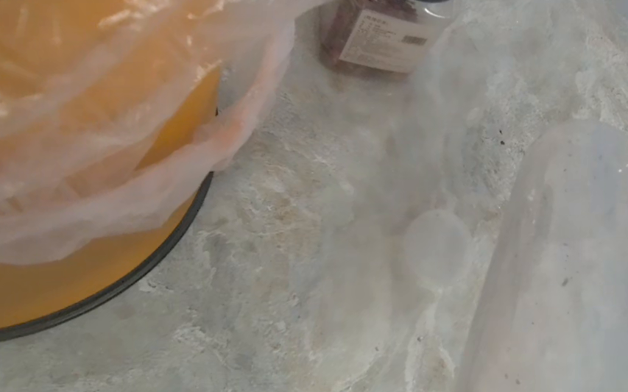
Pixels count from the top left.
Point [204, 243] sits 33 cm from the camera.
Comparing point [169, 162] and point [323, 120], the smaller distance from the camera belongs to point [169, 162].
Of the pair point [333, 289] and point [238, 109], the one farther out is point [333, 289].
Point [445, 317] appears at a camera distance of 35 cm.
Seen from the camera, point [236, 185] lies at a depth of 35 cm.
